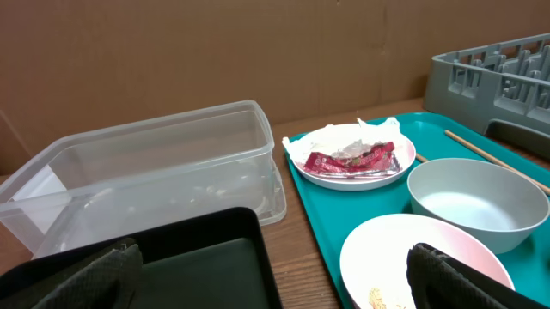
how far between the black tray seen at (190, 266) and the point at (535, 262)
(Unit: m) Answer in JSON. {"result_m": 0.342}
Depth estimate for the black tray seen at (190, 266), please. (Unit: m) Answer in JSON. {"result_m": 0.310}
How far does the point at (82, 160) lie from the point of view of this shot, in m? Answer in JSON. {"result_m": 0.434}
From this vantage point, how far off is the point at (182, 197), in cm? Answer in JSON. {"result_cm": 31.5}
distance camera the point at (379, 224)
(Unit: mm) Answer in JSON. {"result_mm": 263}
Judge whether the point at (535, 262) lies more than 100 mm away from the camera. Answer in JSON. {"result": true}
